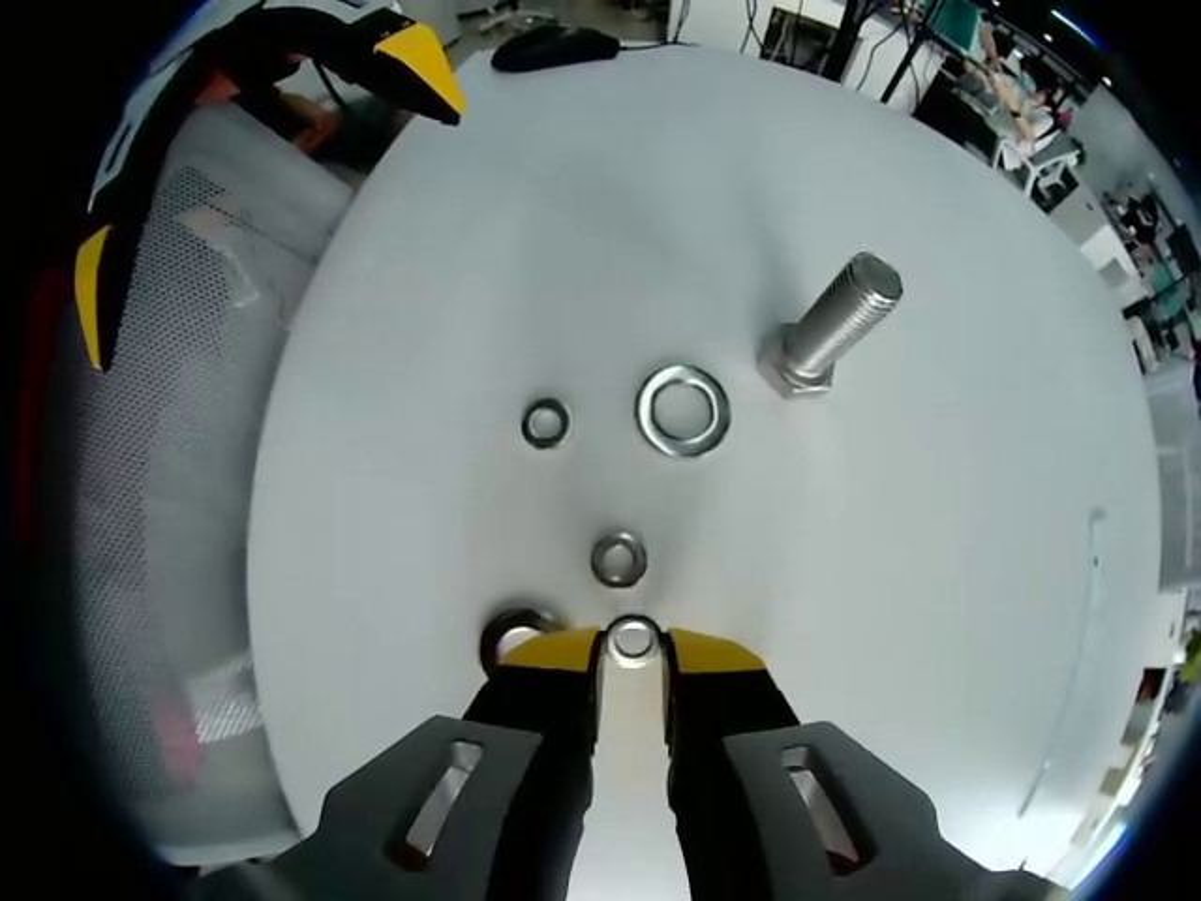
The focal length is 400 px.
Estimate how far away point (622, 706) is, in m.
0.122
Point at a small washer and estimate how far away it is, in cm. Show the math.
Pixel: (706, 440)
Edges: (649, 378), (716, 445)
Size in the image = sqrt((716 - 649)**2 + (445 - 378)**2) = 95 px
Actual size ~ 3.4 cm
Depth = focal length * actual size / size in the image = 400 * 3.4 / 95 = 14.3 cm
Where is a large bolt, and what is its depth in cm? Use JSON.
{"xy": [802, 351], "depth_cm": 12.6}
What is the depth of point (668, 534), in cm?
13.5
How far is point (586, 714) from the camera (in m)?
0.066
